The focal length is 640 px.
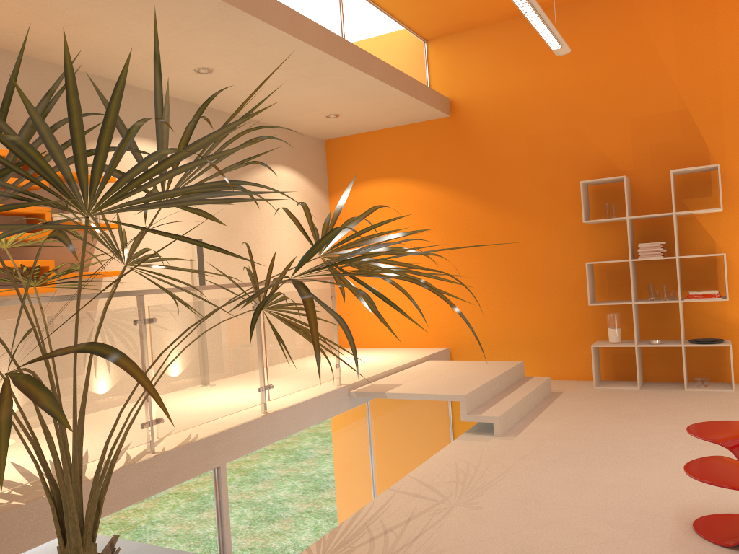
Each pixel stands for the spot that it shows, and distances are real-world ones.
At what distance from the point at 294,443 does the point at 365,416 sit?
1075mm

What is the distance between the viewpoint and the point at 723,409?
501 centimetres

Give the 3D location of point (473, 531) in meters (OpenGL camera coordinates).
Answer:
(0.49, -1.21, -3.03)

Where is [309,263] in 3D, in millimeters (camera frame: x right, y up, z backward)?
(-705, 156, -7492)

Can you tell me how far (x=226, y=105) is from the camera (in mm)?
6123

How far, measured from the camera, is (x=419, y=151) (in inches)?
290

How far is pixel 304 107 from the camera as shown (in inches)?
252

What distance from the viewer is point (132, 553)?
10.9 feet

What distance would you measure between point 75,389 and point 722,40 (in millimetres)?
6211

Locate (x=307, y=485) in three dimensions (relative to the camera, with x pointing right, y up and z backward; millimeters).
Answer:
(-458, -1551, -4752)

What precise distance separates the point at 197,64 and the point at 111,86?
783mm

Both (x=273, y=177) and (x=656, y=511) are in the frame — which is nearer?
(x=656, y=511)

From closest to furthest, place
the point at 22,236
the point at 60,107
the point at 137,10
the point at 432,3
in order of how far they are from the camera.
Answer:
the point at 137,10, the point at 22,236, the point at 60,107, the point at 432,3

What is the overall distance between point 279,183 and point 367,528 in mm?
4634

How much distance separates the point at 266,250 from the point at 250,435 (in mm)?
2973

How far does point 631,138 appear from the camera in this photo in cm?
629

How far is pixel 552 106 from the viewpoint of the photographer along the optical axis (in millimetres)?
6640

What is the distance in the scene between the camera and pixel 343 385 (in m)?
5.26

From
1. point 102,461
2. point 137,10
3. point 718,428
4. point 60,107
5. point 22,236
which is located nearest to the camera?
point 102,461

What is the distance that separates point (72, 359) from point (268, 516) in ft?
6.22

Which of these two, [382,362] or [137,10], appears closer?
[137,10]

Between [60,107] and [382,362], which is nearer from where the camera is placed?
[60,107]

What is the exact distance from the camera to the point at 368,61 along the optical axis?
5.49 m
